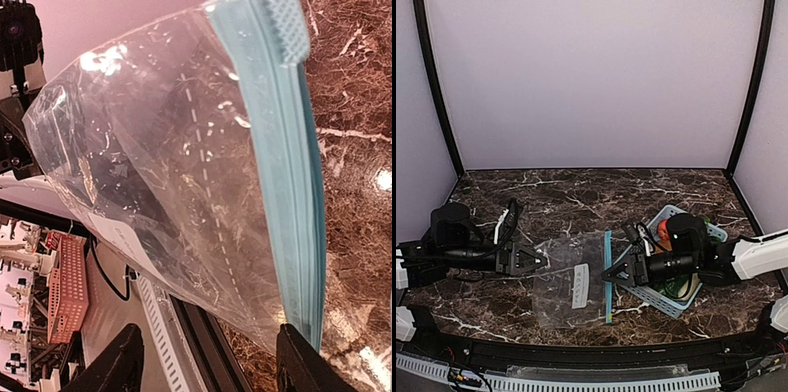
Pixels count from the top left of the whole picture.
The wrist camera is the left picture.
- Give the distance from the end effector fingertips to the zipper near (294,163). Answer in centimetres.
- 6.9cm
